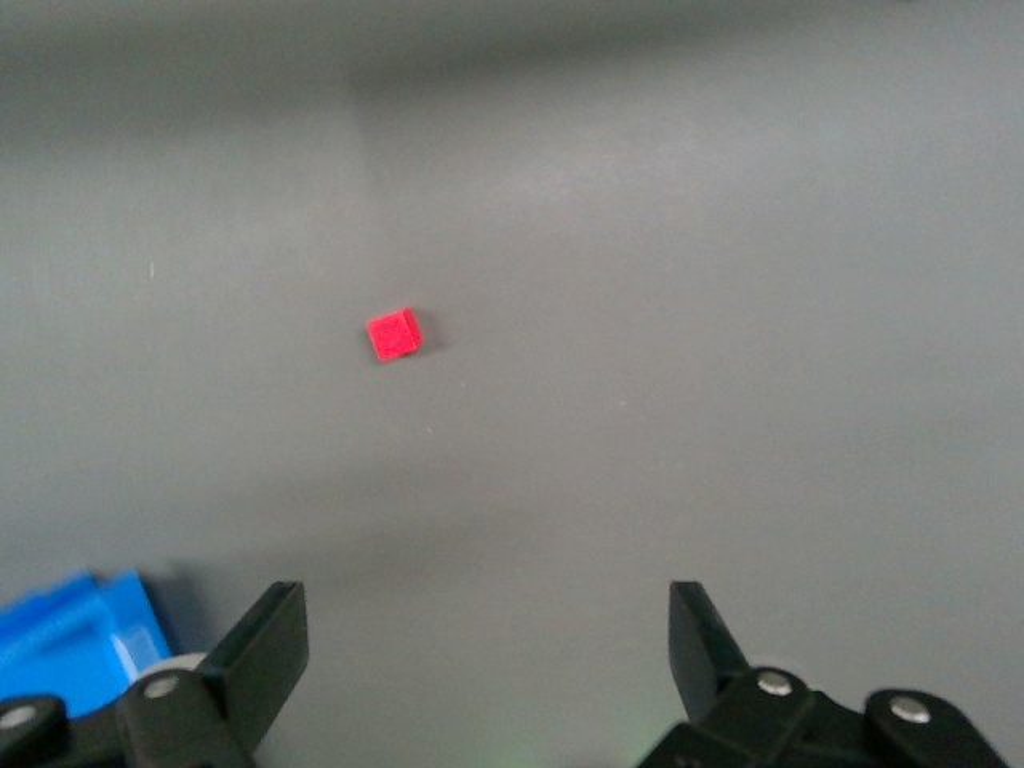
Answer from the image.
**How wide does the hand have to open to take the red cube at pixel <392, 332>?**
approximately 4.5 centimetres

